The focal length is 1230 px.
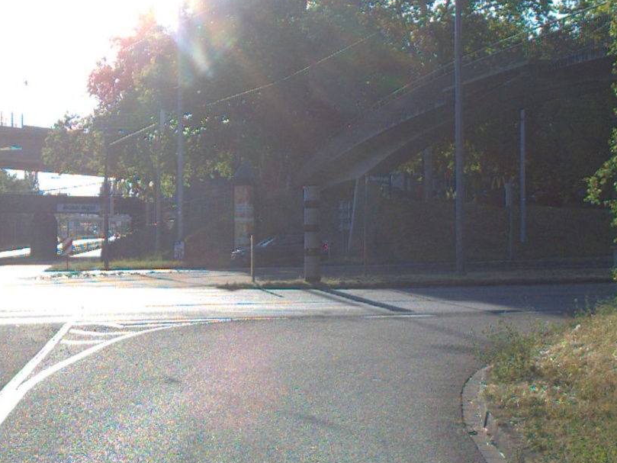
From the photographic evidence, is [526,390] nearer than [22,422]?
No

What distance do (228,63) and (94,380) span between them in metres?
64.7

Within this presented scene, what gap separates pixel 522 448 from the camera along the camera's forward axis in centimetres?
857

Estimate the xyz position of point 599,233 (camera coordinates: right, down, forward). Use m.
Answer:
(17.89, 0.12, 78.05)

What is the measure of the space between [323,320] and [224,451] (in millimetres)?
12510

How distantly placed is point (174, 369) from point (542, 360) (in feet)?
13.2

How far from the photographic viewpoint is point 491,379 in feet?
40.3

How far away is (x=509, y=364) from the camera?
1262 centimetres

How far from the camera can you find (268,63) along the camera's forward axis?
7574cm

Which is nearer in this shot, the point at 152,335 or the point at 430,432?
the point at 430,432

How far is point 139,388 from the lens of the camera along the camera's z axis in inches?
471

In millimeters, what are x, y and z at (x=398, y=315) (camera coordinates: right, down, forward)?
(1642, 1464, 22899)

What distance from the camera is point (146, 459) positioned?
26.9ft

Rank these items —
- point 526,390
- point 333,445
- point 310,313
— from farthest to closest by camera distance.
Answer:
point 310,313, point 526,390, point 333,445

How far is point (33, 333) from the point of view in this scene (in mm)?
18111

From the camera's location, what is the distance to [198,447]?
8837 mm

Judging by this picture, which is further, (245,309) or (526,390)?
(245,309)

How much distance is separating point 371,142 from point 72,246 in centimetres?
1793

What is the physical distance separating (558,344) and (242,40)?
65087 millimetres

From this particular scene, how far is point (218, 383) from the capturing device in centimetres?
1255

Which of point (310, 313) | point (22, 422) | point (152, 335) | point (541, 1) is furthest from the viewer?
point (541, 1)

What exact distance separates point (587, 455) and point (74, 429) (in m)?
3.92

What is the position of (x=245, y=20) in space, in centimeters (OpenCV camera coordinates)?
(-393, -1267, 7747)
